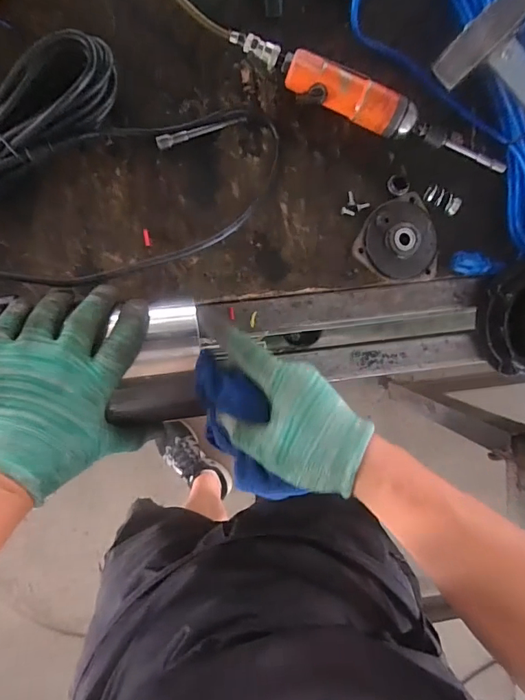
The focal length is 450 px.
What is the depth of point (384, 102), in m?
0.449
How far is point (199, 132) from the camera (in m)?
0.458
